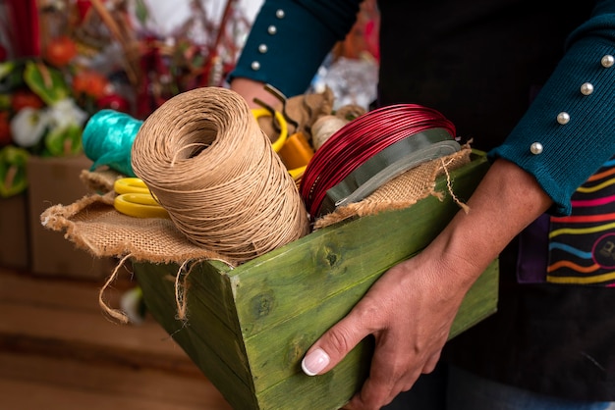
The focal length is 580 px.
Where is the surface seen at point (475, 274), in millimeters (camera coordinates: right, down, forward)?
(185, 76, 640)

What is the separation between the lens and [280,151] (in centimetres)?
77

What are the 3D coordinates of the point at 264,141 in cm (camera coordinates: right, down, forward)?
(-4, -6, 58)

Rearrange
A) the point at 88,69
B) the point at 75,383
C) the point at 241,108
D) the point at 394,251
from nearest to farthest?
the point at 241,108 → the point at 394,251 → the point at 75,383 → the point at 88,69

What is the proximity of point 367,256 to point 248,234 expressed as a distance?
0.47 ft

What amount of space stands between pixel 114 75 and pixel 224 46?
49 cm

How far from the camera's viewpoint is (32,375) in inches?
73.9

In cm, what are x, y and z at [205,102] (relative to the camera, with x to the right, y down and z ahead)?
(-10, -10, 57)

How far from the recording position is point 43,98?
209 centimetres

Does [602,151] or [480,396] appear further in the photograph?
[480,396]

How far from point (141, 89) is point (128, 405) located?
1045mm

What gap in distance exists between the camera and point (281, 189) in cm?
60

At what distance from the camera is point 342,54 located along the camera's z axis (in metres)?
1.98

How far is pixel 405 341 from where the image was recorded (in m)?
0.63

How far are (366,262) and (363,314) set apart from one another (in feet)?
0.19

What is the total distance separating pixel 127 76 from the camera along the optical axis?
7.07 ft

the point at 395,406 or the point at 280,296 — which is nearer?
the point at 280,296

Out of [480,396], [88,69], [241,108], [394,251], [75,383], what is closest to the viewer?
[241,108]

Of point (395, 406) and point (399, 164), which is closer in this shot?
point (399, 164)

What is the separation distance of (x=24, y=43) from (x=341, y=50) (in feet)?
3.96

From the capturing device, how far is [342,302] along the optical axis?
0.63m

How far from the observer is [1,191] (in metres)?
2.16

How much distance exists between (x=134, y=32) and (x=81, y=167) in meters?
0.52
